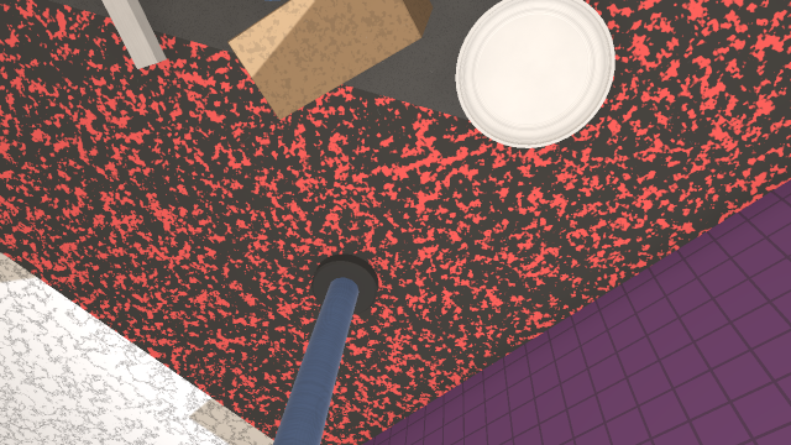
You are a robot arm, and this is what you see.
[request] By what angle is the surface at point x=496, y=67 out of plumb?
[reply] Approx. 90 degrees
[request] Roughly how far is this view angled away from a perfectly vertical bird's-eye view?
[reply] Approx. 29 degrees
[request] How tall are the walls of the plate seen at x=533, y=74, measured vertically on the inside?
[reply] Approx. 1.1 cm
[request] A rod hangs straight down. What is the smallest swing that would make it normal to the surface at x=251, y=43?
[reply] Approx. 0 degrees
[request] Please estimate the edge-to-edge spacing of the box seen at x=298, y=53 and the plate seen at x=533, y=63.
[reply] Approx. 4.4 cm
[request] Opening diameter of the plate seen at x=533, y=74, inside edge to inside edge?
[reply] Approx. 15.4 cm
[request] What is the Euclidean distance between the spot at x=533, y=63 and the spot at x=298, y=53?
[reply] Approx. 28.2 cm
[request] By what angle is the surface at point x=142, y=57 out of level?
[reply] Approx. 0 degrees
